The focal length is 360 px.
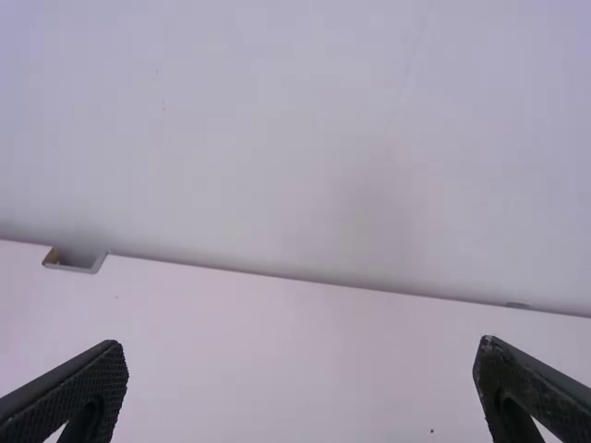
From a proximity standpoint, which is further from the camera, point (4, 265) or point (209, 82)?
point (4, 265)

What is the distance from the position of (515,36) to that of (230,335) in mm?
371

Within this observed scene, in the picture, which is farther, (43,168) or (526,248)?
(526,248)

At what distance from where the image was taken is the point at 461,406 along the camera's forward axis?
36.9 cm

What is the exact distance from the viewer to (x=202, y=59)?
29.5cm

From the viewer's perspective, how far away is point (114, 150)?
1.189 ft

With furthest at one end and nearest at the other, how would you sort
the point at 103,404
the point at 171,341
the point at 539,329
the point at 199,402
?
1. the point at 539,329
2. the point at 171,341
3. the point at 199,402
4. the point at 103,404

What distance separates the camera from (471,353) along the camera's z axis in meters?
0.415

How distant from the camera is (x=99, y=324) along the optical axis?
37.6 centimetres

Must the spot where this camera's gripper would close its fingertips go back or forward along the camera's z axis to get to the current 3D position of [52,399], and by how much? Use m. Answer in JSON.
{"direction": "back", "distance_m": 0.027}

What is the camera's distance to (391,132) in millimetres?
327

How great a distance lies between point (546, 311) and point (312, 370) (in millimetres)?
348

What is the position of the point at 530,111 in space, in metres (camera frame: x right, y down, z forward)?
(0.199, -0.097, 0.305)

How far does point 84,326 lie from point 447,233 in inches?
15.88

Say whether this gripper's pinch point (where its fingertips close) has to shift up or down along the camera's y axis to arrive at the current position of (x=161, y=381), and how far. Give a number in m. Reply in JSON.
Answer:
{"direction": "down", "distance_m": 0.115}

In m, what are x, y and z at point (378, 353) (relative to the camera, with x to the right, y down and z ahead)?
(0.090, 0.141, 0.398)

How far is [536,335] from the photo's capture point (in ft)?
1.463

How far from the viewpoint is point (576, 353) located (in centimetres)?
43.5

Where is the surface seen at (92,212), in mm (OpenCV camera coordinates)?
(-240, -15, 424)

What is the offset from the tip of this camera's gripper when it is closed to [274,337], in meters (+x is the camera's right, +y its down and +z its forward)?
(-0.025, 0.087, 0.301)

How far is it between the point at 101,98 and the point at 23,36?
68 millimetres

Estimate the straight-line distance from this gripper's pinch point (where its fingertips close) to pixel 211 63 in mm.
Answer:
272

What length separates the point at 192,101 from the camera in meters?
0.320

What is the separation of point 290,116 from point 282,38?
66mm

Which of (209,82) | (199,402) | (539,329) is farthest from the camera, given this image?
(539,329)

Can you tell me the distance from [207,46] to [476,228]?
32.6 cm

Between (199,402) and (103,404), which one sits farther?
(199,402)
